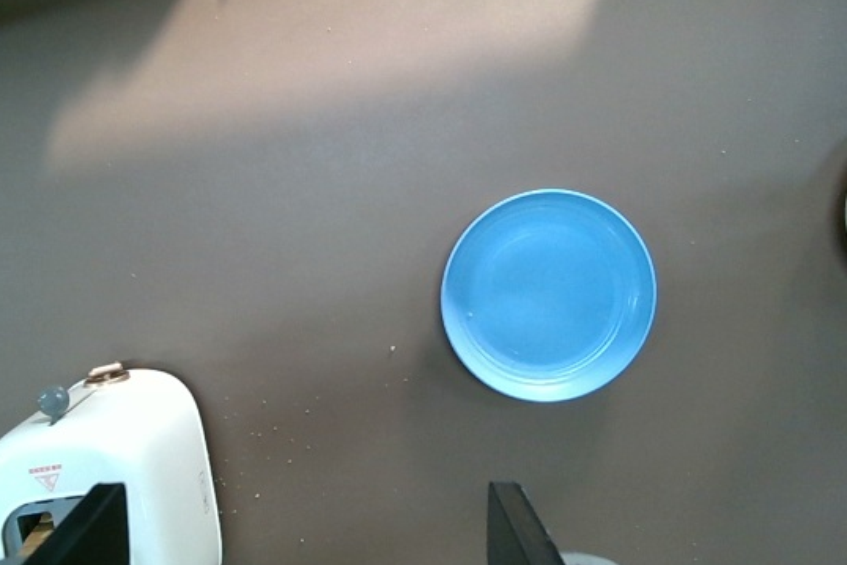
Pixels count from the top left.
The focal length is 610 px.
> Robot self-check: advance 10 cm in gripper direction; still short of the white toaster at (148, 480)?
Yes.
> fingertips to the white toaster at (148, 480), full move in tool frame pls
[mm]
136 mm to the left / 120 mm down / 270 mm forward.
